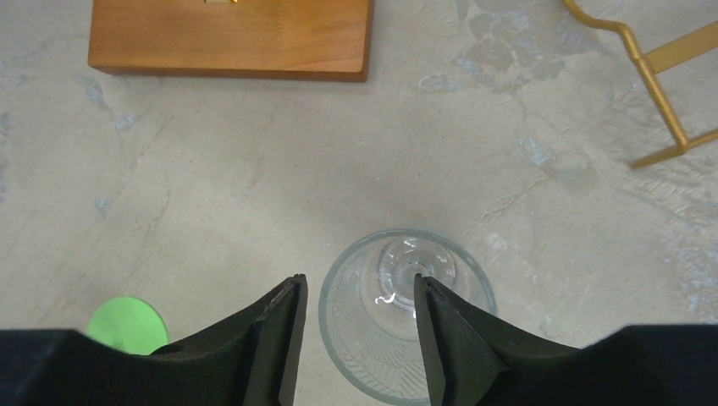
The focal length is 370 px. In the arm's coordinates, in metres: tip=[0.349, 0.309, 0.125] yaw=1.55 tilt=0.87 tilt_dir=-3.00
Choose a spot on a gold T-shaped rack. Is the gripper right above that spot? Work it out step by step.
Gold T-shaped rack: pixel (694, 44)
Spot straight below the gripper: (390, 278)
Error right in the image ≈ 0.162 m
Error up in the image ≈ 0.119 m
Image right, in the arm's axes = (cos(yaw), sin(yaw)) = (cos(1.55), sin(1.55)) = (0.021, 1.000)
Image up, in the arm's axes = (-sin(yaw), cos(yaw)) = (-1.000, 0.021)
Move = error right · image right + error up · image up = 0.162 · (0.021, 1.000) + 0.119 · (-1.000, 0.021) = (-0.116, 0.164) m
New position = tip + move = (0.349, 0.309) + (-0.116, 0.164) = (0.233, 0.473) m
Distance to move = √((-0.116)² + 0.164²) = 0.201 m
Lined up (within 0.02 m)? 0.201 ≥ 0.02, so no
